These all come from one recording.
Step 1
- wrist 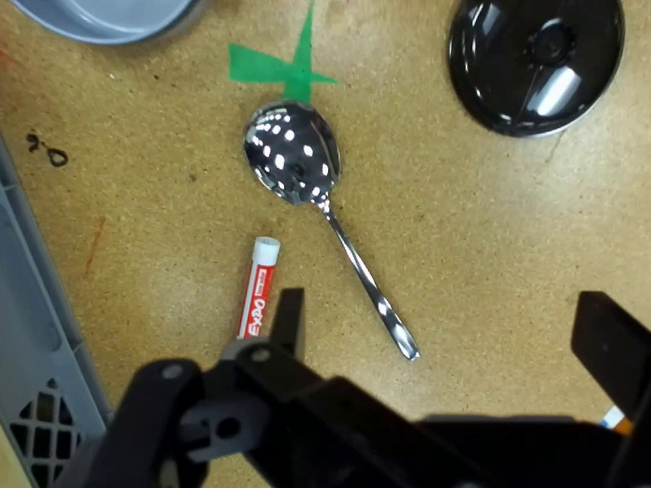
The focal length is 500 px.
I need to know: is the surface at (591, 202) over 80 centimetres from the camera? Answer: Nope
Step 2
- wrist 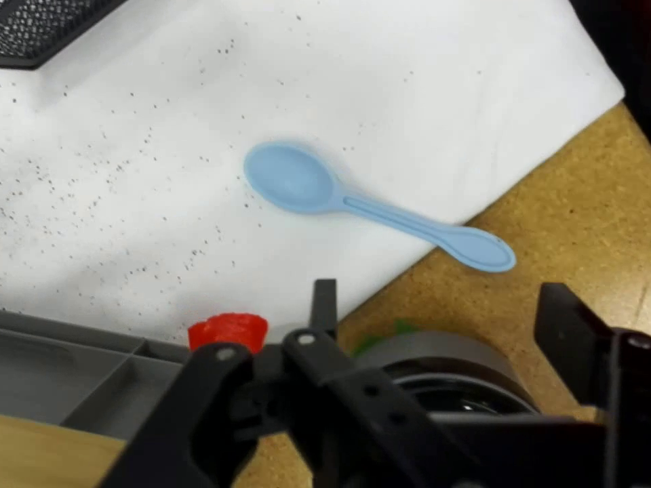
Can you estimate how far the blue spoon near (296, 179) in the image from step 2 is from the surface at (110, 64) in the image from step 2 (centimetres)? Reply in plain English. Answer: ~11.3 centimetres
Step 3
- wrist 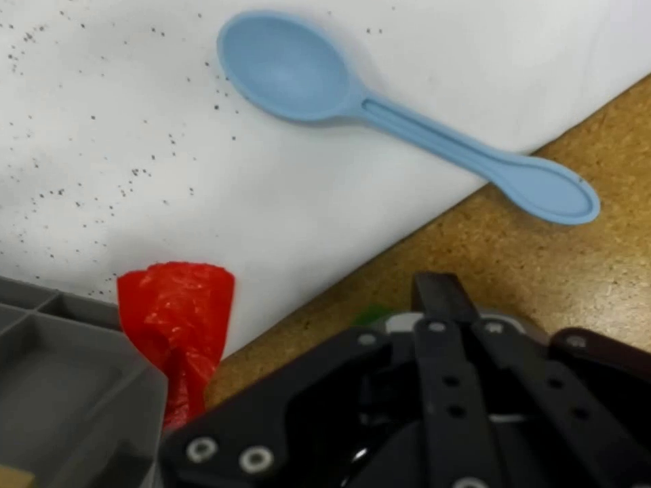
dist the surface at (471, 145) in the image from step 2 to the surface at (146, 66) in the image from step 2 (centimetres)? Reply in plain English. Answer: 17.1 centimetres
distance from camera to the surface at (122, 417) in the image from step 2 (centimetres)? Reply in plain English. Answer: Roughly 26.6 centimetres from the viewpoint.
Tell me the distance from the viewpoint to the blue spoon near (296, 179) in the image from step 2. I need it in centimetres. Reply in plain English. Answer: 25.7 centimetres from the camera.
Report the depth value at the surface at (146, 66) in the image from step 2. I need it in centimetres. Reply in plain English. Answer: Depth: 26.2 centimetres.
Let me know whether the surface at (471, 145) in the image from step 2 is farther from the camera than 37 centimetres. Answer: Nope
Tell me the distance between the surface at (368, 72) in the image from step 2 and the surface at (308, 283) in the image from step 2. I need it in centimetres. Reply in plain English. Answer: Around 11.6 centimetres, point to point.
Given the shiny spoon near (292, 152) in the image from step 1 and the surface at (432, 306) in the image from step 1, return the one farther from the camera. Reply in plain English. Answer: Farther: the surface at (432, 306) in the image from step 1
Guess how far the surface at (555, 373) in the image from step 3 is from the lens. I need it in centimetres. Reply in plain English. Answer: 9.8 centimetres.
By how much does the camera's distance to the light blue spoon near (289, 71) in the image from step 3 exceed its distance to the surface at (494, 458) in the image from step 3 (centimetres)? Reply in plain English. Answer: The light blue spoon near (289, 71) in the image from step 3 is 9.9 centimetres farther back.
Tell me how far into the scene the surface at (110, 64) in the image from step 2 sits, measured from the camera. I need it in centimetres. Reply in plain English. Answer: It's roughly 26.4 centimetres from the lens.
